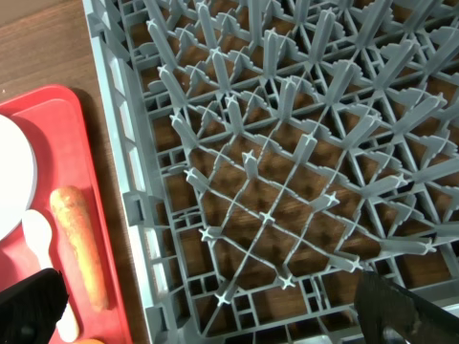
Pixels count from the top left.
Q: Say right or left: where are the gripper jaws relative to the red tray seen at 44,111 in the photo?
A: right
Q: After the gripper moves 80 centimeters in its pointing direction, are the fingertips short of the point level with the red tray seen at 44,111?
A: no
Q: Which way does the carrot seen at 68,202 have to go in the picture to reach the red tray seen at 44,111? Up or down?
A: up
Q: left or right: gripper position relative to the carrot seen at 68,202 in the image?
A: right
